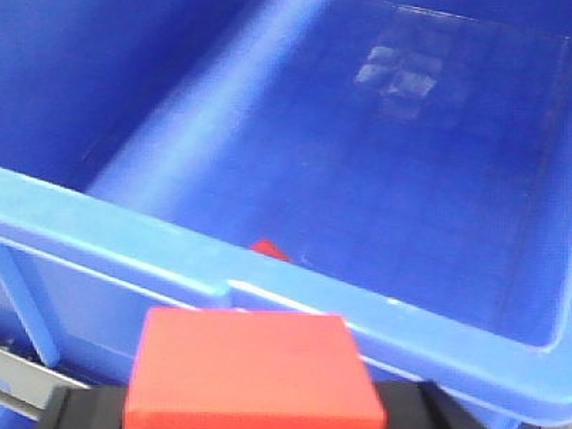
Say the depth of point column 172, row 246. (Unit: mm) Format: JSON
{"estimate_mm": 246}

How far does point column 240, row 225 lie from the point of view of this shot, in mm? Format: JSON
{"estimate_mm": 476}

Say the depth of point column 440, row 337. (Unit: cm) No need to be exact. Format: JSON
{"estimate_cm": 22}

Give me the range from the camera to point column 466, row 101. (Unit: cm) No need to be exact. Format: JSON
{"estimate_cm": 56}

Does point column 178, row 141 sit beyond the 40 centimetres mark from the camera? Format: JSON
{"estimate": true}

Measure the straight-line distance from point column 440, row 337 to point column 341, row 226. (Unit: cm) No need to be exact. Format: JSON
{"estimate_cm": 26}

